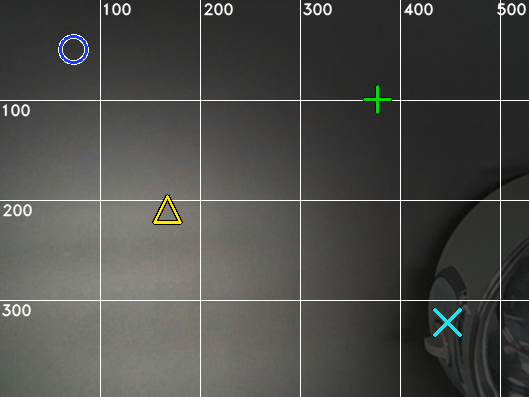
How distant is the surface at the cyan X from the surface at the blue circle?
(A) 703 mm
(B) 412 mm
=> (B)
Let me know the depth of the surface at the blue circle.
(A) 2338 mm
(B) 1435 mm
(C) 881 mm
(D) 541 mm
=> (D)
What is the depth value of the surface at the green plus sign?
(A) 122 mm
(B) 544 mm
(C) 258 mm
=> (B)
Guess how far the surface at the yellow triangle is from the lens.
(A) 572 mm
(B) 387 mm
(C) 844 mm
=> (A)
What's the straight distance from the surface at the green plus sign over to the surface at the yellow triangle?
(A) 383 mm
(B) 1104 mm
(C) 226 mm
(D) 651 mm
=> (C)
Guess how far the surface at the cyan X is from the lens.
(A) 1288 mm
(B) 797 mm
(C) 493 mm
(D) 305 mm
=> (C)
